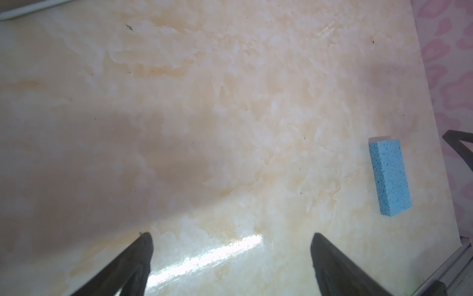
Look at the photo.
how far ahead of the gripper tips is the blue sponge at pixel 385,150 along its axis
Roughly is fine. 19 centimetres.
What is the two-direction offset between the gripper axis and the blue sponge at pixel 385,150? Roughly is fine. Right: 28 centimetres, then down: 5 centimetres.
